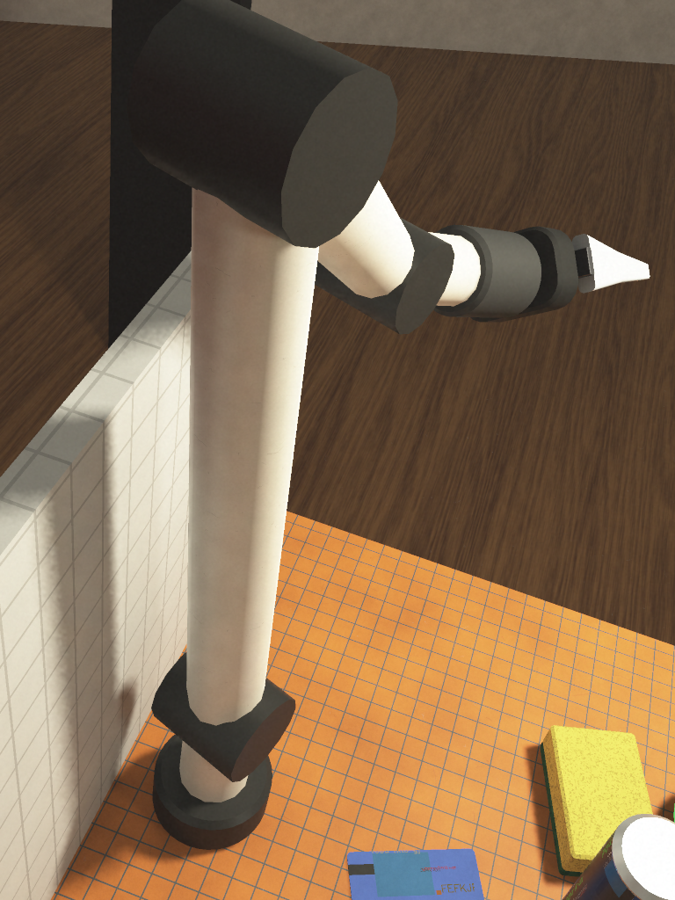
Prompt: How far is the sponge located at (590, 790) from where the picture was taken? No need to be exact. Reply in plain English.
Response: 27 in, roughly.

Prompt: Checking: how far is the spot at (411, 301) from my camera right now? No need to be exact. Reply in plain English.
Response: It's about 22 in away.

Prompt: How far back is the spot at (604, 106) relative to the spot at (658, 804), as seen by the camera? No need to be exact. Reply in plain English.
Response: About 108 in.

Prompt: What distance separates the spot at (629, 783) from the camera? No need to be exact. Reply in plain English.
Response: About 27 in from the camera.

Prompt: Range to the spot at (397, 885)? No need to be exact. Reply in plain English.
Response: Approximately 25 in.

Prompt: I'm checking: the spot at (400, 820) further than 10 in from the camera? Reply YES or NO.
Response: YES

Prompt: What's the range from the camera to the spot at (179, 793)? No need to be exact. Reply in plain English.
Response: Approximately 24 in.

